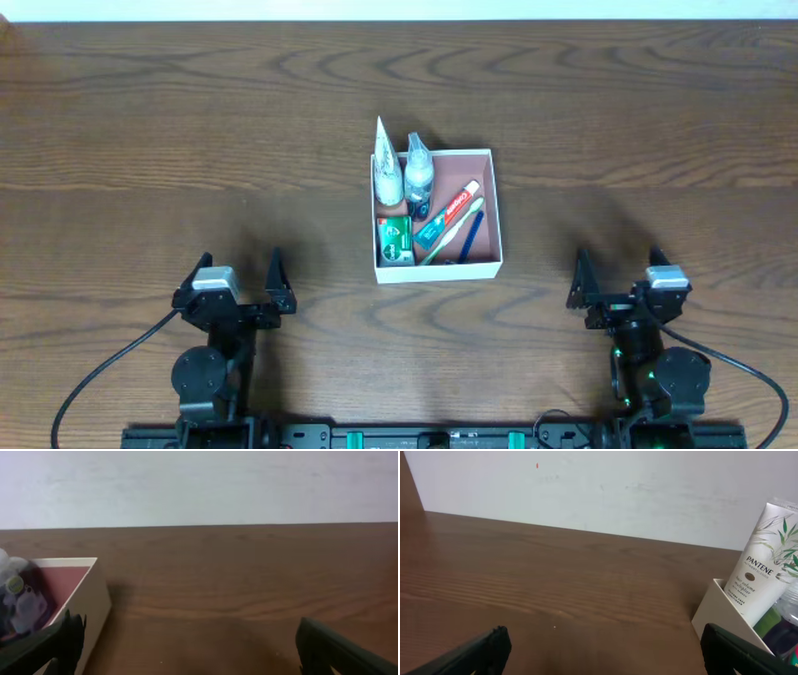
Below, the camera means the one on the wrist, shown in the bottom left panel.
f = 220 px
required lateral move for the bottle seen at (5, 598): left
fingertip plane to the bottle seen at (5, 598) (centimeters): 14.2
